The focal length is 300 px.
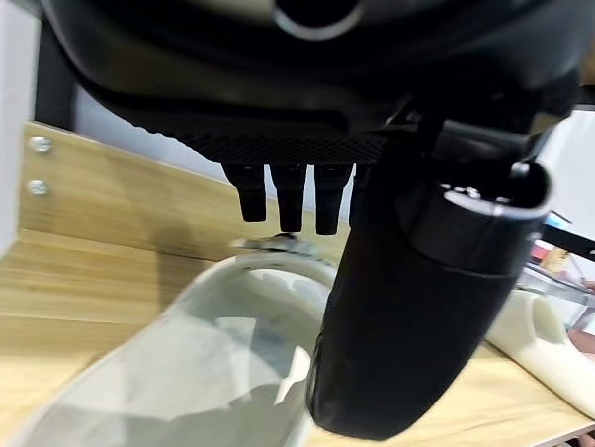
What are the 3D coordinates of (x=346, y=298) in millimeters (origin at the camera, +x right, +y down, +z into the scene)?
(11, 16, 64)

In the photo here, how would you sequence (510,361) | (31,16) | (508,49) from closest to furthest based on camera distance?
1. (508,49)
2. (31,16)
3. (510,361)

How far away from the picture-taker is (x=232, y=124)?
0.213ft

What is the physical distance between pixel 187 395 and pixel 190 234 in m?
0.159

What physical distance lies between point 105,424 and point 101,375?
0.79 inches

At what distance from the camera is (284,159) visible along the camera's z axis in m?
0.079

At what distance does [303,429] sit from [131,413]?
73 mm

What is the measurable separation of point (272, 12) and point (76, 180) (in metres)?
0.242

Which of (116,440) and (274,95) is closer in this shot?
(274,95)

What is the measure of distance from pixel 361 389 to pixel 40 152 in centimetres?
25.4

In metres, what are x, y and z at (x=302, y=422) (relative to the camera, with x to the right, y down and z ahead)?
(0.003, 0.094, 0.137)

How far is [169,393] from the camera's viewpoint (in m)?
0.129

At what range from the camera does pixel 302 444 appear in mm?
123

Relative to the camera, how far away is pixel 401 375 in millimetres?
64

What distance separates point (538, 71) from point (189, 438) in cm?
15.1

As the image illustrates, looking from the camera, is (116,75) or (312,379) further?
(312,379)

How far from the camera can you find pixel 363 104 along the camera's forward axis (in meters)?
0.053

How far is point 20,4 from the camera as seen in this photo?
0.576ft

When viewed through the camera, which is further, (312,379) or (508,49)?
(312,379)

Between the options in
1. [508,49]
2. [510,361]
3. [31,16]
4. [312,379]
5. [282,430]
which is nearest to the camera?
[508,49]

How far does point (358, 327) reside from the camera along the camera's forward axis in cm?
6.3

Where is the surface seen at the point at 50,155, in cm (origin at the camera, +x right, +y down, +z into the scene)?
(-17.1, -4.7, 21.5)

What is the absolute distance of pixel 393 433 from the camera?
0.078 meters
